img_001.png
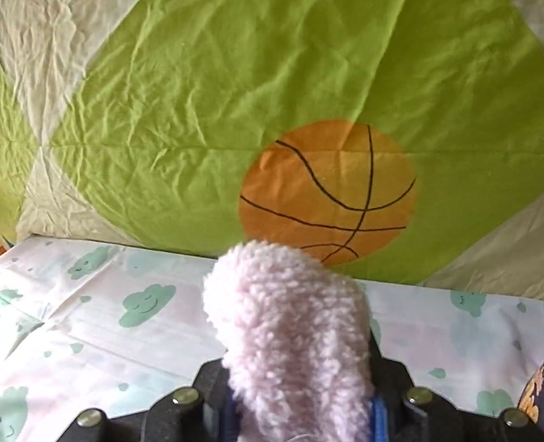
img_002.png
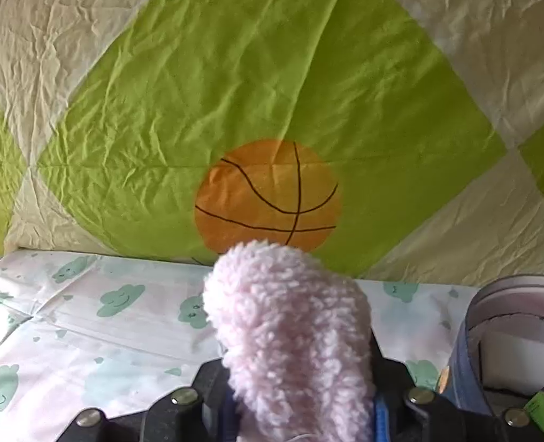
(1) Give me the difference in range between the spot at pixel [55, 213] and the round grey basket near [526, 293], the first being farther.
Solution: Approx. 5.6 inches
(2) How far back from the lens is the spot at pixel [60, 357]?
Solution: Approx. 9.0 inches
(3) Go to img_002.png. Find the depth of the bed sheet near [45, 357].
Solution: Approx. 8.8 inches
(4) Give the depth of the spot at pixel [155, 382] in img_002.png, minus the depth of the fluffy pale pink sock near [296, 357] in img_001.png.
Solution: 5.2 inches
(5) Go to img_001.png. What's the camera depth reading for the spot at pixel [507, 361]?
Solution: Approx. 7.8 inches
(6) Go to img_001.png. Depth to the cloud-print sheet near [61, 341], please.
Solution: Approx. 8.9 inches
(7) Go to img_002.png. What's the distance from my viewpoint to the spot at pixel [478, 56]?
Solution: Approx. 9.2 inches
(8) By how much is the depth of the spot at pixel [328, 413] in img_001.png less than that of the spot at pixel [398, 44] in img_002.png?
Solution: 6.7 inches
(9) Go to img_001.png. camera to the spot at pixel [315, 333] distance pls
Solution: Approx. 3.5 inches
